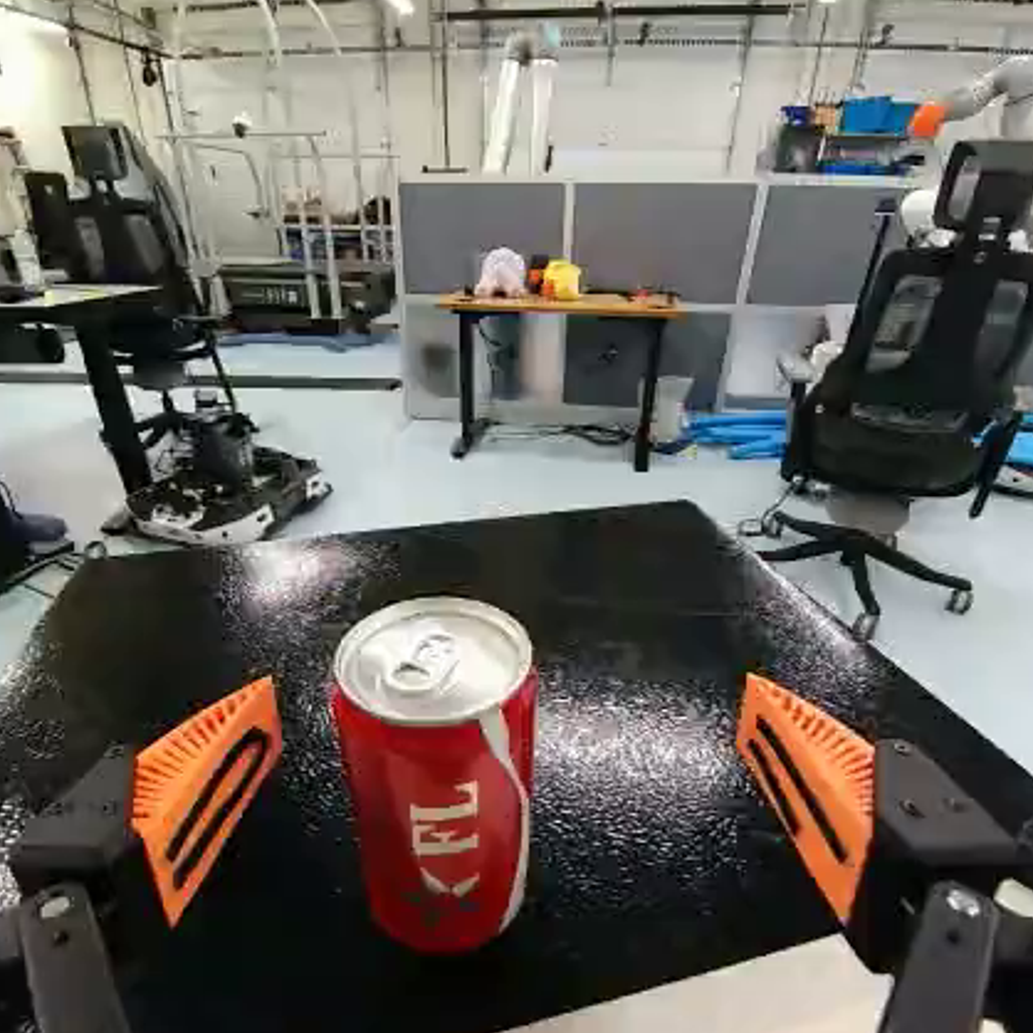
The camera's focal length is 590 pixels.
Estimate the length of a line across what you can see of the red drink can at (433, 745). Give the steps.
True span ≈ 11.3 cm
Endpoints: (433, 599), (433, 952)
Apparent span = 952 − 599 = 353 px
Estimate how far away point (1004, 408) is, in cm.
149.8
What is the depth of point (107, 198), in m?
2.021
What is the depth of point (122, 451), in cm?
209.7
